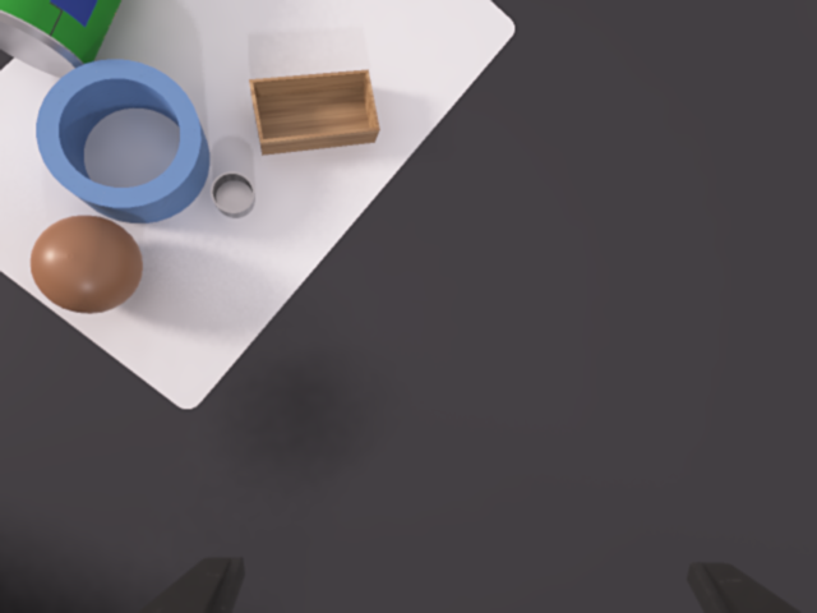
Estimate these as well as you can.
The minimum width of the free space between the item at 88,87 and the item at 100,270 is 6 mm.
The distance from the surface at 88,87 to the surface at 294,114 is 144 mm.
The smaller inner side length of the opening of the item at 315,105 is 44 mm.
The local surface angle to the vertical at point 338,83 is 1 deg.
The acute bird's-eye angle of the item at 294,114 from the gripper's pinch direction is 11 deg.
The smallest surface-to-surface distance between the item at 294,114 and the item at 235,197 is 26 mm.
